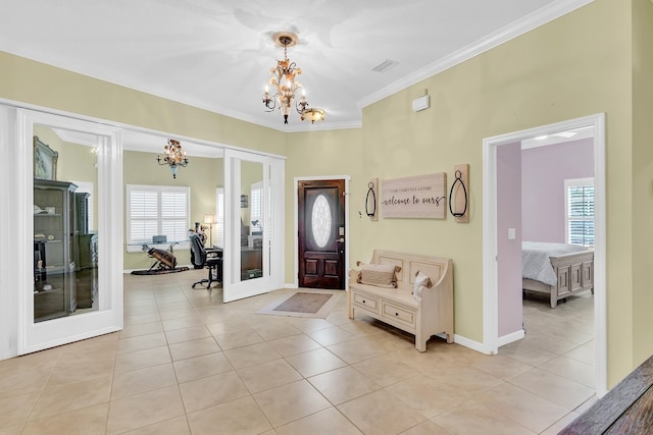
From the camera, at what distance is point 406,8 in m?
2.74

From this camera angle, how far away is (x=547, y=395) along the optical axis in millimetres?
2500

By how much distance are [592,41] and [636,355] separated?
2390 mm

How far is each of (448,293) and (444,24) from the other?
268 cm

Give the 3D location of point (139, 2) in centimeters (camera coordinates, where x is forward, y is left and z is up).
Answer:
(264, 153, 176)

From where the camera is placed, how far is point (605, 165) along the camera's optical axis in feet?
7.95

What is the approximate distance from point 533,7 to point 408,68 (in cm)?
136

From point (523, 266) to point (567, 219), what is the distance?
10.5ft

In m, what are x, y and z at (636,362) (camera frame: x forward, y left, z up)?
(2.33, -2.24, -1.05)

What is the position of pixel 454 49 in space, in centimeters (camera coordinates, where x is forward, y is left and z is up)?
(341, -135, 178)

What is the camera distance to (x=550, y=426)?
2139 millimetres

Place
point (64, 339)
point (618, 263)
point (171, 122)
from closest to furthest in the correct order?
point (618, 263) → point (64, 339) → point (171, 122)

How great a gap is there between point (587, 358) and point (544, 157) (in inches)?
227

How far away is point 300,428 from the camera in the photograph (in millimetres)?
2137

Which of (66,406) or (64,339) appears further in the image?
(64,339)

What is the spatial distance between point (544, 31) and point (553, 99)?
620 millimetres

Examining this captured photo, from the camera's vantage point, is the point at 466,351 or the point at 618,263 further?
the point at 466,351

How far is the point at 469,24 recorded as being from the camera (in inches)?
117

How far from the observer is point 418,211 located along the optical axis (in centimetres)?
392

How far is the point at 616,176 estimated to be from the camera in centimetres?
237

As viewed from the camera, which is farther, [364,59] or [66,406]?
[364,59]

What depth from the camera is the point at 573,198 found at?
23.3 feet

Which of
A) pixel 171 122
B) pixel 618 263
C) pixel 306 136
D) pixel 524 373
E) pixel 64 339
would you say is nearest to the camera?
pixel 618 263
